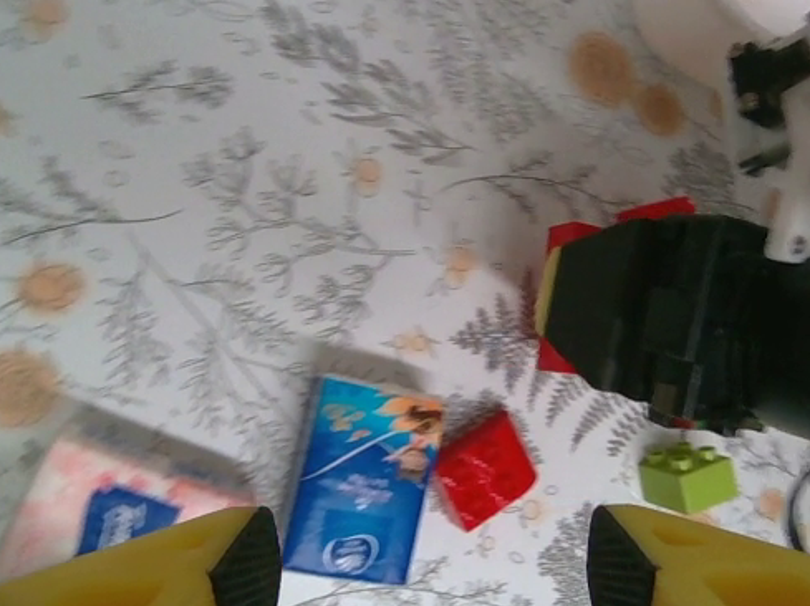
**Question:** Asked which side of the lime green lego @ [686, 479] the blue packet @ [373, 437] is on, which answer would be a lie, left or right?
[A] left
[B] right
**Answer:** B

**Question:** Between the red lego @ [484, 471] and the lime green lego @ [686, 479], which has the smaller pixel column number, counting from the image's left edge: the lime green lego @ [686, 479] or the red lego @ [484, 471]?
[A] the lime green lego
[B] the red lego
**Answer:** B

